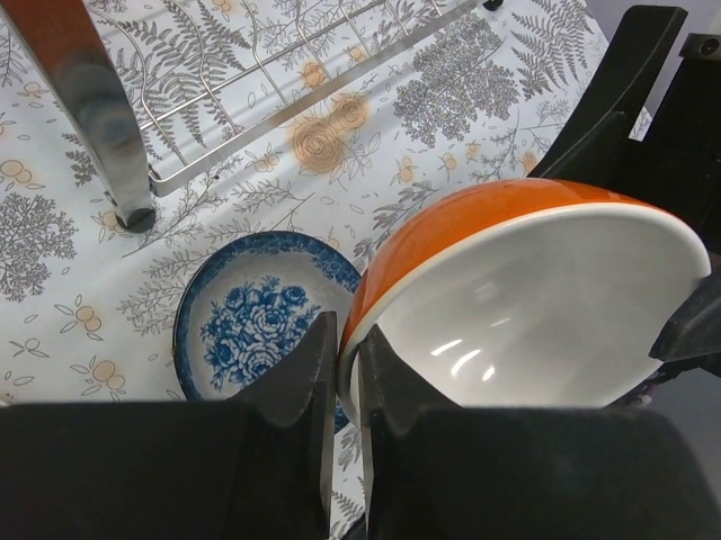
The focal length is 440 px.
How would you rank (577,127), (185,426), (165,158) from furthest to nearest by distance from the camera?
(165,158) > (577,127) > (185,426)

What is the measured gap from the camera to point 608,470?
0.031 meters

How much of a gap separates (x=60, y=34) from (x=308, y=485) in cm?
13.3

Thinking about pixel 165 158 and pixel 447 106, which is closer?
pixel 165 158

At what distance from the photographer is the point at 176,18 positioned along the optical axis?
0.996 ft

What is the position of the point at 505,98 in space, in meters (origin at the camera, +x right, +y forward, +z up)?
(0.146, 0.416, 0.167)

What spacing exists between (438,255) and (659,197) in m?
0.147

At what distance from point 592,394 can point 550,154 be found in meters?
0.095

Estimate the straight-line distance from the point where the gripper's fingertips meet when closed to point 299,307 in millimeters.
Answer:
144

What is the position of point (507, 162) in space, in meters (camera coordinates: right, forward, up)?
(0.145, 0.410, 0.104)

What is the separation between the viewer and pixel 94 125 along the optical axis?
14.5cm

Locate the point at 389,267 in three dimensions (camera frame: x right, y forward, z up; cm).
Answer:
(1.0, 11.4, 0.2)

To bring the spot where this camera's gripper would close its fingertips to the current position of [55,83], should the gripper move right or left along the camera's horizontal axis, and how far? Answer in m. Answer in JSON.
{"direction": "left", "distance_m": 0.086}

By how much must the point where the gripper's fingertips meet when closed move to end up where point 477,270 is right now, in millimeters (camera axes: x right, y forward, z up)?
(48, 16, 19)

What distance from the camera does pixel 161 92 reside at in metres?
0.295

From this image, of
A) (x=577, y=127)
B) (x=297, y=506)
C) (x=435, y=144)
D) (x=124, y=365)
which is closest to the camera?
(x=297, y=506)

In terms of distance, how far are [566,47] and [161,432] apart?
547 millimetres

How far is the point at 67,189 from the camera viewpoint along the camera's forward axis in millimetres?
268

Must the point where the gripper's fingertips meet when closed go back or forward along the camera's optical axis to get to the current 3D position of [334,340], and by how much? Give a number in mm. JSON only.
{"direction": "back", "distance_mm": 21}

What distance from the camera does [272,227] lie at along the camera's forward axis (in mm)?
316

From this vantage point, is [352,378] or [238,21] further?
[238,21]

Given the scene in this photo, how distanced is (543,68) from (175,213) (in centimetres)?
38.3

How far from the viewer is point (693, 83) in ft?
0.613

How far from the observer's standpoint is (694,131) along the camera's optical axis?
0.187 m

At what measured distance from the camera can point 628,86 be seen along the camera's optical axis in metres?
0.177

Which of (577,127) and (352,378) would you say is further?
(577,127)

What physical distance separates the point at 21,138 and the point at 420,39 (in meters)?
0.312
